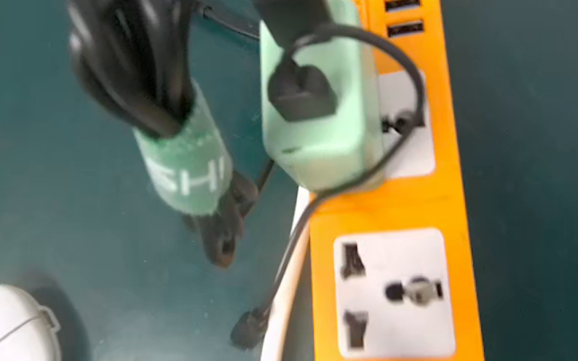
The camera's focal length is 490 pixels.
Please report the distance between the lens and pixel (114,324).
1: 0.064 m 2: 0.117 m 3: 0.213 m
3: 0.213 m

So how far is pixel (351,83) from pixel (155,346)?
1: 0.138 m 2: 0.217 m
1: 0.138 m

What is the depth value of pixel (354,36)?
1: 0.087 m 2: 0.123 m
2: 0.123 m

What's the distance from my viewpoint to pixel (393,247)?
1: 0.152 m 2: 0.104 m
1: 0.152 m

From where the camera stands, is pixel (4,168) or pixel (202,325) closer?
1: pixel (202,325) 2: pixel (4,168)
1: pixel (202,325)

